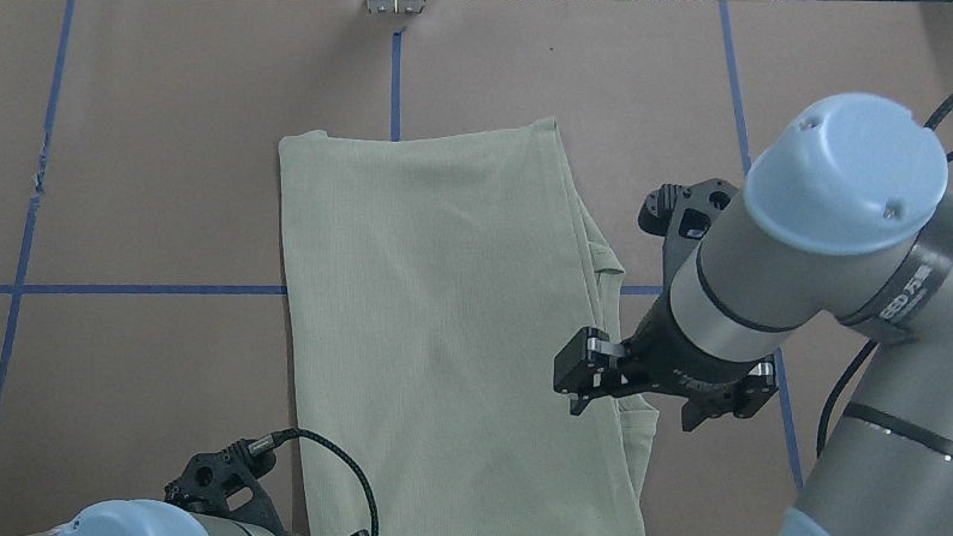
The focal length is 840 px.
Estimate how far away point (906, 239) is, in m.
0.390
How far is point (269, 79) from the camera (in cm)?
99.1
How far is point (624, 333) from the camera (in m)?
0.885
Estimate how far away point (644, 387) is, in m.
0.591
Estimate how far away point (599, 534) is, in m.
0.789
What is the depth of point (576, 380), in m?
0.608
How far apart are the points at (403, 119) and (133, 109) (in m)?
0.314
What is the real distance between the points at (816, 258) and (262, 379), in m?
0.580
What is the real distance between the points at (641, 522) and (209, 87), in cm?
68.9
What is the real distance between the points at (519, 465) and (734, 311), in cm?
38.7
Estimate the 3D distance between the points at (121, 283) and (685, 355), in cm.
61.9
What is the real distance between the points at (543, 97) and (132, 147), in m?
0.480
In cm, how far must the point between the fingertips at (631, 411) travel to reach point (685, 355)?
16.3
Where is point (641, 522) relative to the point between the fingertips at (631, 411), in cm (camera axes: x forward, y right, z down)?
12.5, 4.1, 10.9
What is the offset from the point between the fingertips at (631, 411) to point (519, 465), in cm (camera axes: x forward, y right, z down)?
14.7, -7.2, 5.7
